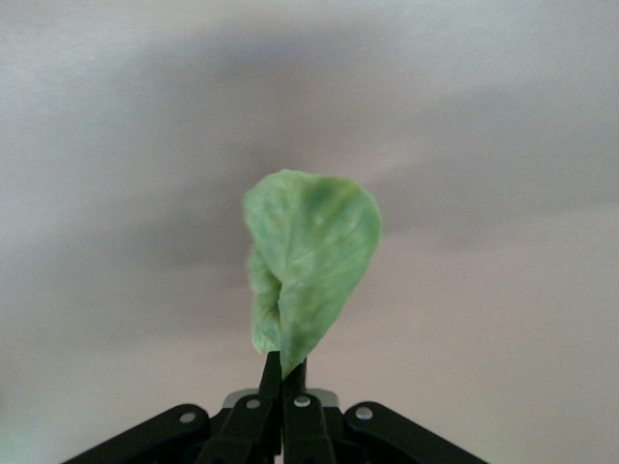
- How far does the leaf lie from the point of view of this shot, in meters?
- about 0.144 meters
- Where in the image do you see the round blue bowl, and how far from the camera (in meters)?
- This photo doesn't show any round blue bowl.
